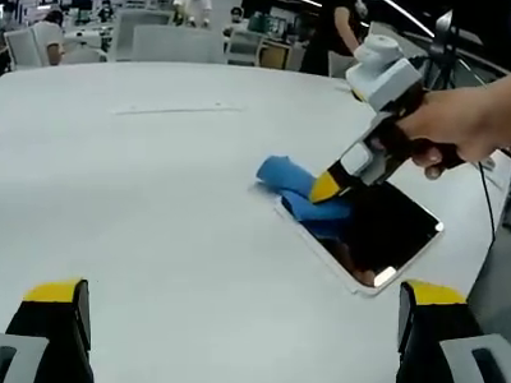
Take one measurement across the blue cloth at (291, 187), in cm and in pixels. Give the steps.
Real size ≈ 12.4 cm
Edges: (262, 165), (339, 225)
Apparent size = √((339 - 262)² + (225 - 165)²) = 98 px
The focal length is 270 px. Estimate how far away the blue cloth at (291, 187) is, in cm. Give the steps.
Depth = focal length × real size / apparent size = 270 × 12.4 / 98 = 34.2 cm
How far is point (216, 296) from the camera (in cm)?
21.5
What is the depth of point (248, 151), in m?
0.47
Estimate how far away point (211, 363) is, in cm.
16.2
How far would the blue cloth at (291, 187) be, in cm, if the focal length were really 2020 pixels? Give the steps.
Depth = focal length × real size / apparent size = 2020 × 12.4 / 98 = 255.6 cm
